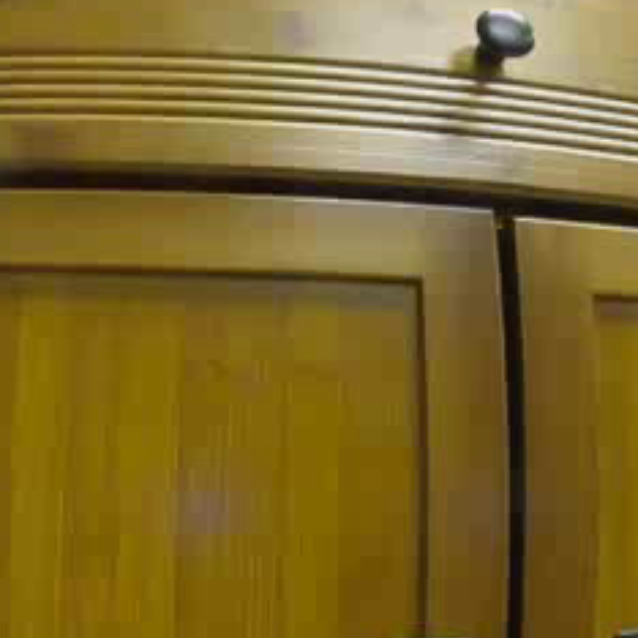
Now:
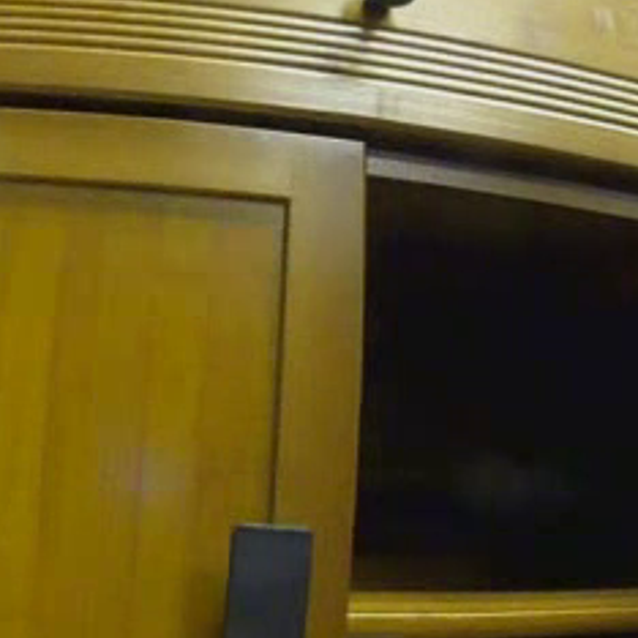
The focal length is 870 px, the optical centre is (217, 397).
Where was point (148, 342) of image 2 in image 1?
[280, 442]
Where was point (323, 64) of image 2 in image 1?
[436, 123]
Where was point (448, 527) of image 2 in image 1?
hidden
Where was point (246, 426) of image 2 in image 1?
[389, 526]
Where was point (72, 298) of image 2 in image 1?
[194, 398]
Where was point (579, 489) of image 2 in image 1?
out of view
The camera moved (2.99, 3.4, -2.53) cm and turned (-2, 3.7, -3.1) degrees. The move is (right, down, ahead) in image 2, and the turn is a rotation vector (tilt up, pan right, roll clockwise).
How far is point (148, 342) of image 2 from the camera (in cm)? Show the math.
Same point in image 1: (280, 442)
Lens distortion: too large to triangulate
Estimated depth ~ 35.1 cm
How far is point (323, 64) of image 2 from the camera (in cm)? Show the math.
Same point in image 1: (436, 123)
Lens distortion: too large to triangulate
Estimated depth ~ 36.6 cm
